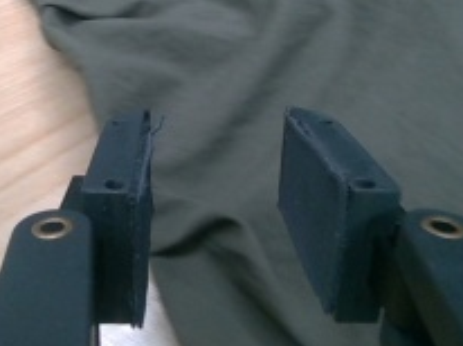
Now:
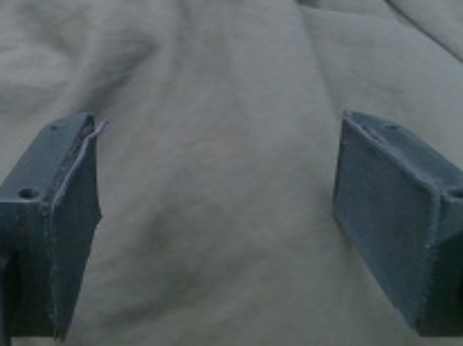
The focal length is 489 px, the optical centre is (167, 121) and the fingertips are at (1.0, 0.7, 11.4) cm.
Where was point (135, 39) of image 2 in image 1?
[319, 2]
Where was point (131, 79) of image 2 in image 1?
[311, 41]
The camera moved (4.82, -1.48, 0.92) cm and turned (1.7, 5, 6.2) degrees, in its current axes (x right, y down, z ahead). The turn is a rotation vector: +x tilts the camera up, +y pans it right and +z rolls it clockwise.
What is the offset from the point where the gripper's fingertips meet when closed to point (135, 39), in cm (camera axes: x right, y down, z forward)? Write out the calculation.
In image 1: (319, 2)
Lens distortion: small
Corrected for the turn = (319, 2) rotated by (-1.7, -5, -6.2) degrees = (260, 7)
Parallax in x = 260 - 135 = 125 px
Pixels from centre = 260 - 167 = 93 px
Depth = (focal length × move right - pixels from centre × move ahead) / parallax = (489 × 4.82 - 93 × 0.92) / 125 = (2356.98 - 85.56) / 125 = 2271.42 / 125 = 18.2 cm
Right of the camera = (x - centre x) × depth / focal length = (135 - 167) × 18.2 / 489 = -1.2 cm
Down from the camera = (y - centre y) × depth / focal length = (39 - 121) × 18.2 / 489 = -3.1 cm
From the fingertips = (right, down, depth) - fingertips = (-1.2, -3.1, 18.2) - (1.0, 0.7, 11.4) = (-2.2, -3.8, 6.8) cm
Would the fingertips close on that exact spot? no
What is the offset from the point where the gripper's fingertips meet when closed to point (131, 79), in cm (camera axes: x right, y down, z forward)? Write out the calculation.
In image 1: (311, 41)
Lens distortion: small
Corrected for the turn = (311, 41) rotated by (-1.7, -5, -6.2) degrees = (257, 45)
Parallax in x = 257 - 131 = 126 px
Pixels from centre = 257 - 167 = 90 px
Depth = (focal length × move right - pixels from centre × move ahead) / parallax = (489 × 4.82 - 90 × 0.92) / 126 = (2356.98 - 82.8) / 126 = 2274.18 / 126 = 18.0 cm
Right of the camera = (x - centre x) × depth / focal length = (131 - 167) × 18.0 / 489 = -1.3 cm
Down from the camera = (y - centre y) × depth / focal length = (79 - 121) × 18.0 / 489 = -1.5 cm
From the fingertips = (right, down, depth) - fingertips = (-1.3, -1.5, 18.0) - (1.0, 0.7, 11.4) = (-2.3, -2.2, 6.6) cm
Would the fingertips close on that exact spot? no
